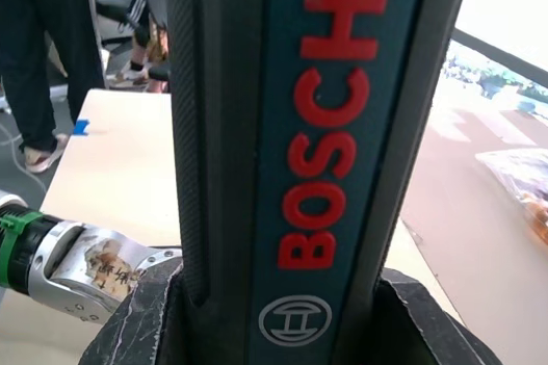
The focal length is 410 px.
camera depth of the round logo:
7 centimeters
